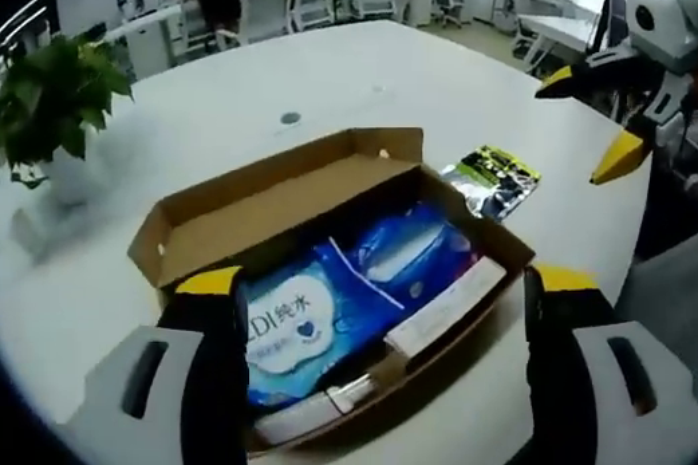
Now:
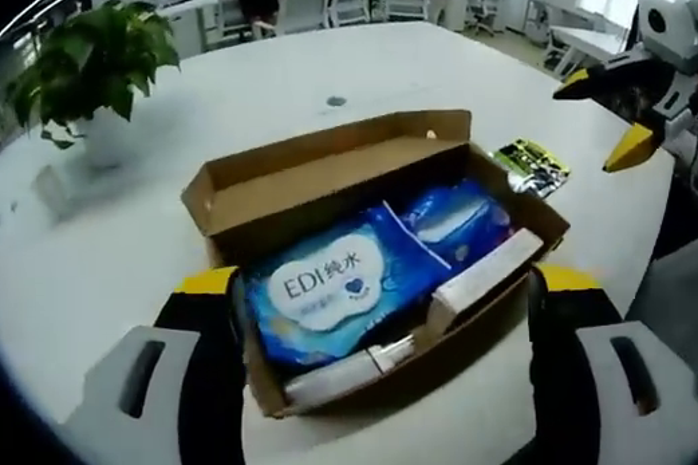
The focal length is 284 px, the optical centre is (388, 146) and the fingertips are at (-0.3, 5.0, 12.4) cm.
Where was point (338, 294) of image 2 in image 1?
[291, 337]
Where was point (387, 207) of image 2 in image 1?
[334, 244]
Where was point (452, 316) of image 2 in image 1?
[406, 360]
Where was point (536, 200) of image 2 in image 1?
[498, 225]
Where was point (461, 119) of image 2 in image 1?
[414, 138]
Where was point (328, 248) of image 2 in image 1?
[278, 290]
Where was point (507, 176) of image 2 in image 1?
[465, 199]
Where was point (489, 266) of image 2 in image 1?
[446, 304]
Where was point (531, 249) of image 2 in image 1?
[492, 282]
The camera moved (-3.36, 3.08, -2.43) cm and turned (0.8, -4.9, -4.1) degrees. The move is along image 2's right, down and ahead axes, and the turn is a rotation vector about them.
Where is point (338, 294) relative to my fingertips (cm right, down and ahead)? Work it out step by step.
Match in image 1: (291, 337)
Lens distortion: too large to triangulate
Depth by eye: about 21.7 cm
Right of the camera: about -4.3 cm
Down from the camera: about 12.7 cm
Offset = (right, down, depth) - fingertips = (-4.3, 12.7, 21.7) - (-0.3, 5.0, 12.4) = (-4.0, 7.7, 9.3) cm
Between the fingers? no
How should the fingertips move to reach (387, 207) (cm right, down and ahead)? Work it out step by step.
Match in image 1: (334, 244)
Lens distortion: too large to triangulate
Depth by eye: about 26.9 cm
Right of the camera: about 0.0 cm
Down from the camera: about 5.9 cm
Offset = (right, down, depth) - fingertips = (0.0, 5.9, 26.9) - (-0.3, 5.0, 12.4) = (0.3, 0.9, 14.5) cm
Between the fingers? no
